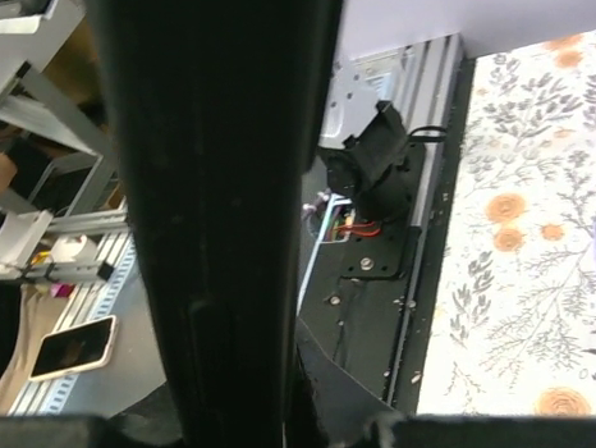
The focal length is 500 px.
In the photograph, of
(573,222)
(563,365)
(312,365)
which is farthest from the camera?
(573,222)

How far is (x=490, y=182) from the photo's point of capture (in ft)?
1.864

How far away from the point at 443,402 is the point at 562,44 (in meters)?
0.469

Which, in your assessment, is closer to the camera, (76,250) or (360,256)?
(360,256)

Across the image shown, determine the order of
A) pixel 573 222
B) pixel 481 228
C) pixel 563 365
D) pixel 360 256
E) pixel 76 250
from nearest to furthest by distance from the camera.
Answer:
pixel 563 365
pixel 573 222
pixel 481 228
pixel 360 256
pixel 76 250

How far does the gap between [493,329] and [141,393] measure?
42.7 cm

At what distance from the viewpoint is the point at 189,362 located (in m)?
0.062

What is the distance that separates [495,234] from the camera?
1.720ft

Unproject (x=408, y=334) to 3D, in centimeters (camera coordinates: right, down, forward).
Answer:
(11.0, 11.1, 50.2)

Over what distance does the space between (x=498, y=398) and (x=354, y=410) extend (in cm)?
40.3

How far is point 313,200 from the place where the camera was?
68.5 cm

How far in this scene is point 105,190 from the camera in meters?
2.377

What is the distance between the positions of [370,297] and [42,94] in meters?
2.132

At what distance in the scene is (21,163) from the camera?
103.54 inches

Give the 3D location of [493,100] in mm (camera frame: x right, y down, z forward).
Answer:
(239, -151, 644)

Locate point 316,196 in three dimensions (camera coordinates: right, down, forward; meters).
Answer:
(0.024, -0.036, 0.689)

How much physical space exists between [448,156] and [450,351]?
25.2 centimetres

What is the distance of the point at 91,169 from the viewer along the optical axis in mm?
2392

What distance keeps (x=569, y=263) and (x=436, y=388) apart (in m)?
0.167

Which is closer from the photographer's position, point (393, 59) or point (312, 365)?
point (312, 365)

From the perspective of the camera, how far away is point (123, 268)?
80.6 cm

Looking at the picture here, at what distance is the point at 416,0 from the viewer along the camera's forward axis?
73.4cm

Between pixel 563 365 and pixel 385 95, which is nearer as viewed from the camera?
pixel 563 365
